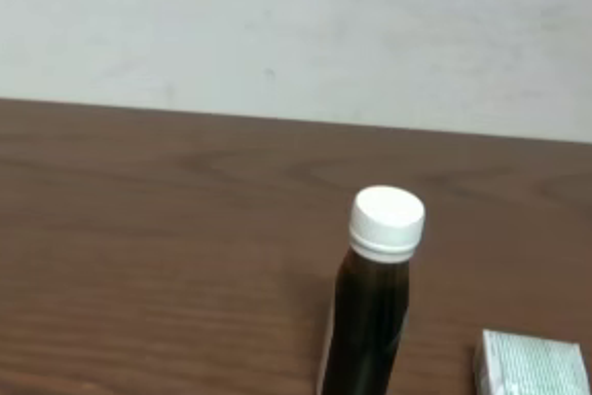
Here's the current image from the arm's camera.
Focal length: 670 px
Question: If the white cap at x=389, y=208 were nudged toward the picture's centre line, which way would it travel, right or left?
[A] left
[B] right
Answer: [A]

Question: Does a leftward nudge carry the white cap at x=389, y=208 away from the centre or toward the centre of the image?
[A] toward the centre
[B] away from the centre
Answer: [A]

